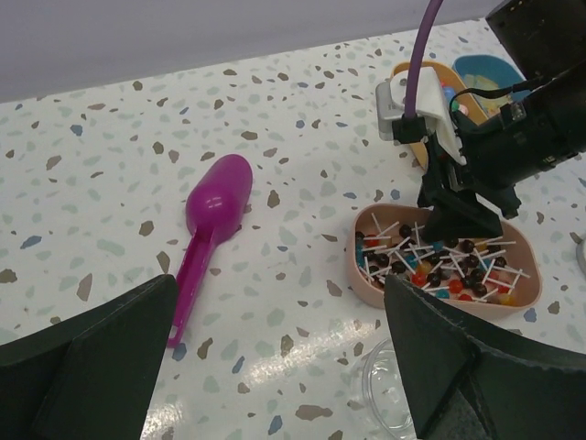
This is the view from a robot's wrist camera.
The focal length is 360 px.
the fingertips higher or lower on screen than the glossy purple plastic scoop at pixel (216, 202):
Lower.
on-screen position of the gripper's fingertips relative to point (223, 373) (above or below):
Above.
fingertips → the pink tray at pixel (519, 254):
33.1 cm.
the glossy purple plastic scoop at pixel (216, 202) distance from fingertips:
22.1 cm.
